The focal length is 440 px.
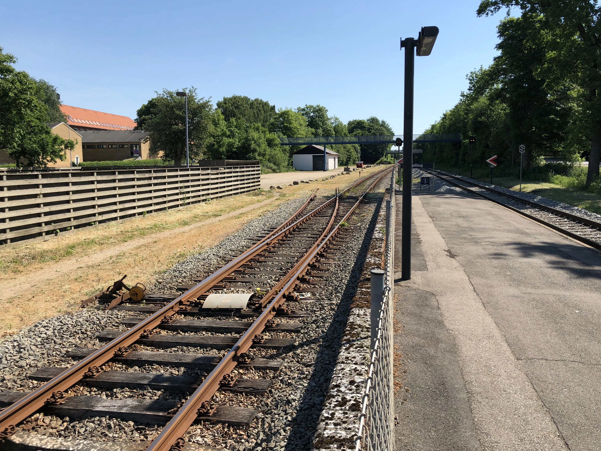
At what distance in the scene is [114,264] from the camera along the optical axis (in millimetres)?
9908

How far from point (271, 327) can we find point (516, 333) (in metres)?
3.32

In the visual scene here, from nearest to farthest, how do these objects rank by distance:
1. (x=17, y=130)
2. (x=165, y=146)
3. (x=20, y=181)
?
(x=20, y=181)
(x=17, y=130)
(x=165, y=146)

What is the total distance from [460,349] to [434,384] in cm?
105

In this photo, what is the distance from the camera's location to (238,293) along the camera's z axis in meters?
6.99

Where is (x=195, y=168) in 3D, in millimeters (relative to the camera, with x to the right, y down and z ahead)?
(-5277, -2870, 22180)

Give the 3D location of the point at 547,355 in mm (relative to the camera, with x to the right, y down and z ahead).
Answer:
(2970, 1558, 5353)

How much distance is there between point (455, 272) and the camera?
9.35 m

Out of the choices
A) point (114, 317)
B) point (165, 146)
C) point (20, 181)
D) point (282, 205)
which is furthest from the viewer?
point (165, 146)

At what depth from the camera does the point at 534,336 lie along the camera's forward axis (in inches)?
232

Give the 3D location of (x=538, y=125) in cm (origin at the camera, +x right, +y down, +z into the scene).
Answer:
(1848, -774, 3454)

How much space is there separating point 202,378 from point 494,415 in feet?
9.29

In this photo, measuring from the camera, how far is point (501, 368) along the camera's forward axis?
16.5 ft

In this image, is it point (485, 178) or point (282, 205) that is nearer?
point (282, 205)

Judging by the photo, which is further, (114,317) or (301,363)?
(114,317)

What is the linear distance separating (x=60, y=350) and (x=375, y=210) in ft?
49.8

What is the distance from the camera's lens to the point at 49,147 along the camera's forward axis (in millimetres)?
30841

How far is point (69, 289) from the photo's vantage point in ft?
26.2

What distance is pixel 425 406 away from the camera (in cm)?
429

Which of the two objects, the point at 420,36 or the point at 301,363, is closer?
the point at 301,363

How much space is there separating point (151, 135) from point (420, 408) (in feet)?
130

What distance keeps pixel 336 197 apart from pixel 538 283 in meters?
15.2

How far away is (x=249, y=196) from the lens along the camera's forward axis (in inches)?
1048
